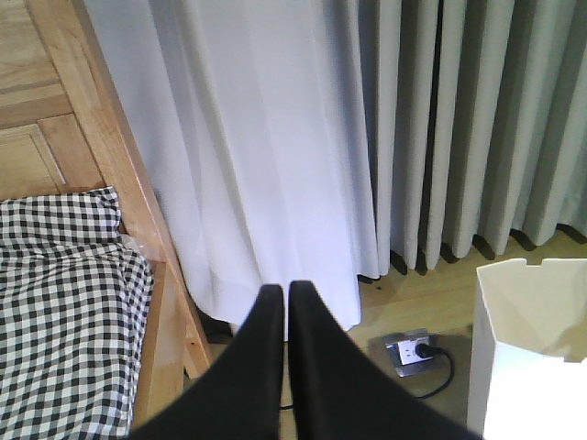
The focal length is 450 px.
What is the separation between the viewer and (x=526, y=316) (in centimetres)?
80.3

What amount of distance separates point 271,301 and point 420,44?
1013 mm

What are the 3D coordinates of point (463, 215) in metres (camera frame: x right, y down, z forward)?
(0.513, 0.043, 1.296)

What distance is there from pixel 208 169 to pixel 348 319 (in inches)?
21.80

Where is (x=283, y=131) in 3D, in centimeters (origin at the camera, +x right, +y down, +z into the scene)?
(0.1, -14.6, 95.2)

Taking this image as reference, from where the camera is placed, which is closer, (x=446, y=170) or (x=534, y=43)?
(x=534, y=43)

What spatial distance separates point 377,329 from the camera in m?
1.260

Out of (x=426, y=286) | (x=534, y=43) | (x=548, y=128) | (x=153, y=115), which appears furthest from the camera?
(x=426, y=286)

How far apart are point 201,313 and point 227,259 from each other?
0.803 feet

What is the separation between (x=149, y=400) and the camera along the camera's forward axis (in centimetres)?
70.2

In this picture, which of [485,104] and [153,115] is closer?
[153,115]

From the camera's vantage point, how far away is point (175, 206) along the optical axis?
993 mm

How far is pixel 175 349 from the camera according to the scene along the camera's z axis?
35.72 inches

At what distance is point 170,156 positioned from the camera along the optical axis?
96.0cm

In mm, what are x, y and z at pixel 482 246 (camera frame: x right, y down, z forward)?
(635, 144, 1451)

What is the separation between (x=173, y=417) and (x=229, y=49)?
2.764 feet

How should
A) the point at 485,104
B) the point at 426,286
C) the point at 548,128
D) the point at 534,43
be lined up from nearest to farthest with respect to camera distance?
the point at 534,43
the point at 485,104
the point at 548,128
the point at 426,286

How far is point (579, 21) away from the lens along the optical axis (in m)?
1.060

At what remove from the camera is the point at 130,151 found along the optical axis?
0.841 m

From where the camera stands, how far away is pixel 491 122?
3.778 ft

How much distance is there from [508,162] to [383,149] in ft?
1.196

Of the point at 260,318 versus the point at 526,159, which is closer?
the point at 260,318

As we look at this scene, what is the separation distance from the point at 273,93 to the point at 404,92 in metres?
0.373
